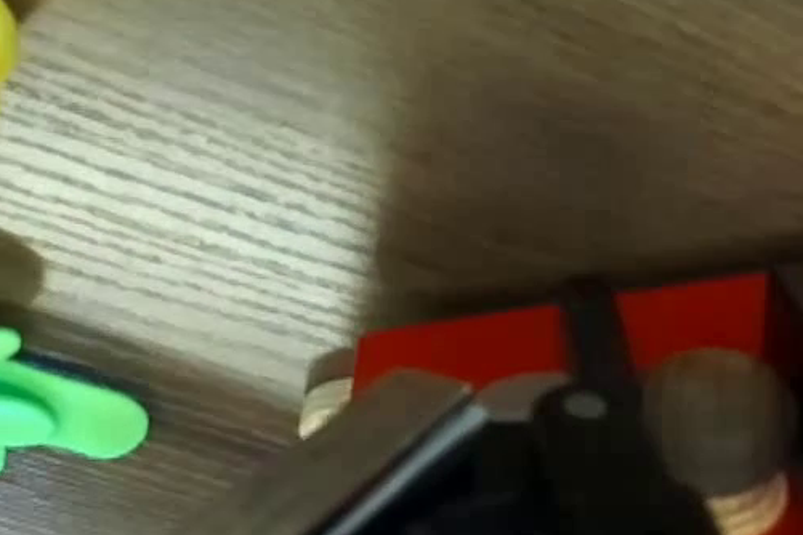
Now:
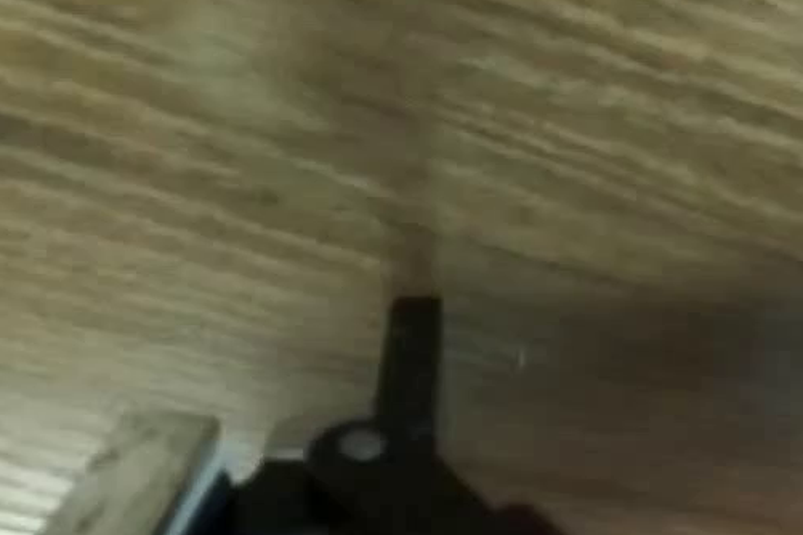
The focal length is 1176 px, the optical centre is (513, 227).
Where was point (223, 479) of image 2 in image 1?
on the gripper
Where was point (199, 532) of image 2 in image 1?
on the gripper
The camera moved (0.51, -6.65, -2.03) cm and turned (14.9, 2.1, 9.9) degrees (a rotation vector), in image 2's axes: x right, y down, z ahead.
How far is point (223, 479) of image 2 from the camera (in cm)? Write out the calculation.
Match in image 1: it moves with the camera, so can't triangulate
Depth ≈ 11.5 cm
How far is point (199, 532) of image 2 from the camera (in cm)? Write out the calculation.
Match in image 1: it moves with the camera, so can't triangulate
Depth ≈ 10.6 cm
